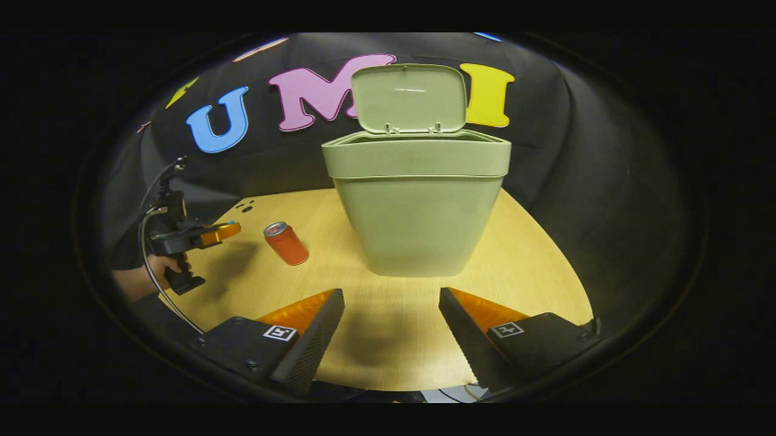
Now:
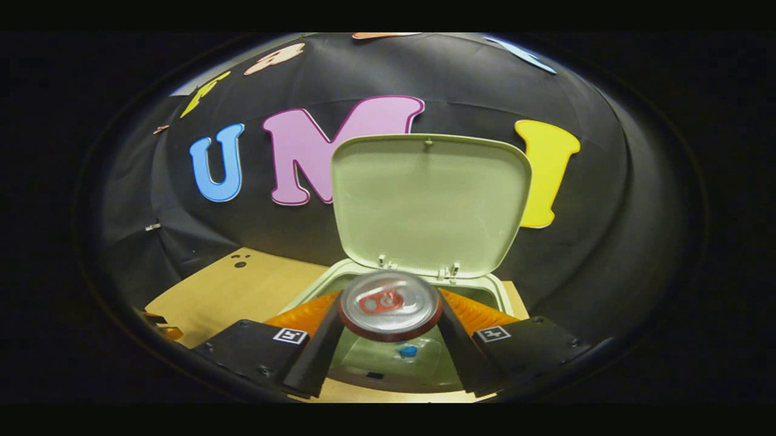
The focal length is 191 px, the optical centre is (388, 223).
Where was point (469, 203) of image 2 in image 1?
[434, 93]
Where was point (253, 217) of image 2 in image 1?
[258, 156]
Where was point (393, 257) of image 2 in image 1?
[395, 124]
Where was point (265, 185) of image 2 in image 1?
[271, 123]
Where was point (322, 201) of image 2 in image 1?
[326, 120]
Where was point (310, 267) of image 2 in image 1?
[312, 192]
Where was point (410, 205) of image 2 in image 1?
[400, 96]
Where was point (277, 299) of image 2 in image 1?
[291, 222]
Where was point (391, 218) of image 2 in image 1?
[390, 104]
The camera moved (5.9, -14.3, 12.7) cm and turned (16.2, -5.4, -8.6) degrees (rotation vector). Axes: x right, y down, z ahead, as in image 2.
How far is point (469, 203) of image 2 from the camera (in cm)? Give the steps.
Match in image 1: (434, 93)
Lens distortion: too large to triangulate
Depth by eye ≈ 18.1 cm
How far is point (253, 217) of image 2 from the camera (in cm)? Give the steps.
Match in image 1: (258, 156)
Lens distortion: too large to triangulate
Depth by eye ≈ 51.2 cm
